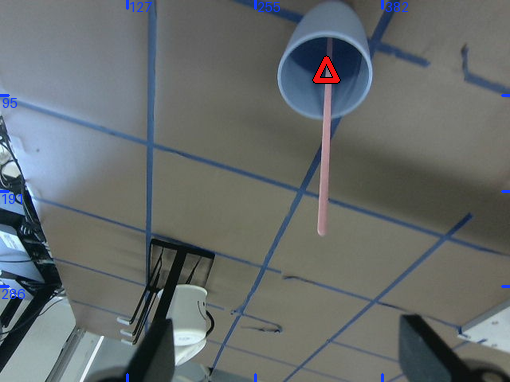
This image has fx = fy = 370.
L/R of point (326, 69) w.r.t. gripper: Right
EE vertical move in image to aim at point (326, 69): Up
